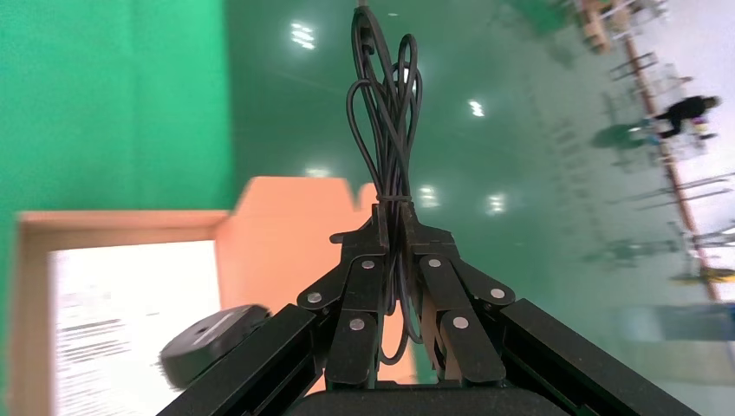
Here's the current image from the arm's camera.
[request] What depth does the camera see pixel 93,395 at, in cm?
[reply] Estimated at 35.0 centimeters.
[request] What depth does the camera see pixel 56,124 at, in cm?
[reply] It's 38.5 centimeters away.
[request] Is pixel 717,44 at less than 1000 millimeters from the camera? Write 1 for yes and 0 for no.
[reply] 0
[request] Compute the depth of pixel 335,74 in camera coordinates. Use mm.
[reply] 700 millimeters or so.
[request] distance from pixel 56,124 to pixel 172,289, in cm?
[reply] About 20.8 centimeters.
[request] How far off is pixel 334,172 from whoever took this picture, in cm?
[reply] I'd estimate 63.2 centimeters.
